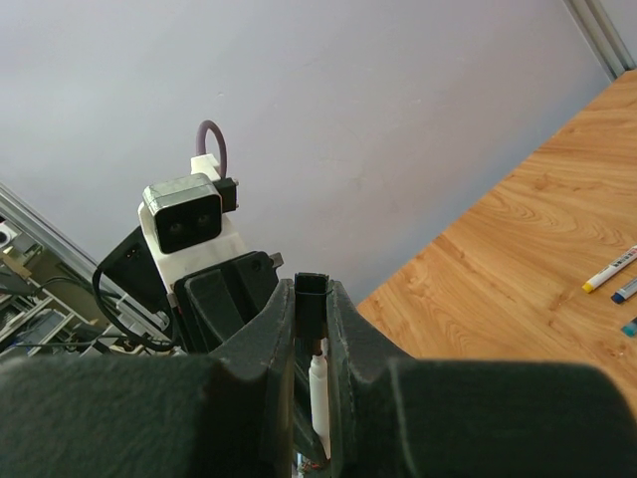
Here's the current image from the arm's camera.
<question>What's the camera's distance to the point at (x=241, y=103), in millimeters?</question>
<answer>716 mm</answer>
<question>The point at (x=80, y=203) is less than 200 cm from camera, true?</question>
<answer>yes</answer>
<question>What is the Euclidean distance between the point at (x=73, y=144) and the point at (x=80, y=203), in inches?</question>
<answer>4.4 in</answer>
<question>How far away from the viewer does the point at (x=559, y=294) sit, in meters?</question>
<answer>0.453 m</answer>
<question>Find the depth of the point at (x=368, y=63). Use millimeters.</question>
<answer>712 mm</answer>
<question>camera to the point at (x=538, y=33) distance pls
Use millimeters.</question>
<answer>718 mm</answer>
